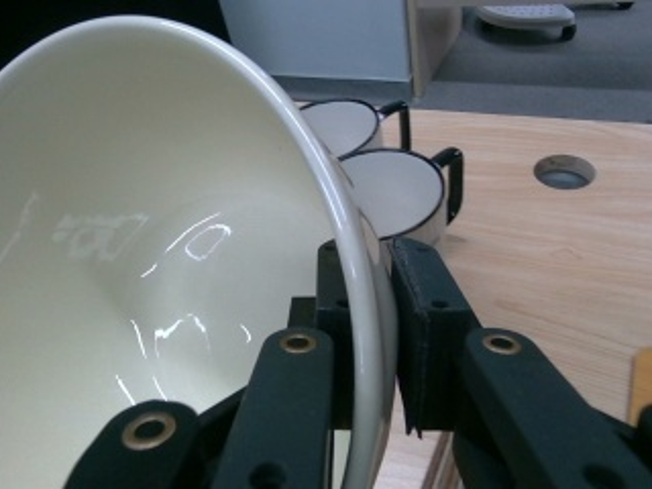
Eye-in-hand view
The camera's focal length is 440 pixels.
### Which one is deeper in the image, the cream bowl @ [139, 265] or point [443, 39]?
Point [443, 39]

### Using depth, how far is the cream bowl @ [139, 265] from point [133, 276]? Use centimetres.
Approx. 0.4 centimetres

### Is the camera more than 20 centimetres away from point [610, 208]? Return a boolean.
True

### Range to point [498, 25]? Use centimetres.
Approx. 174.8 centimetres

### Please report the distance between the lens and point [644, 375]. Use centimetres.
Approx. 25.1 centimetres

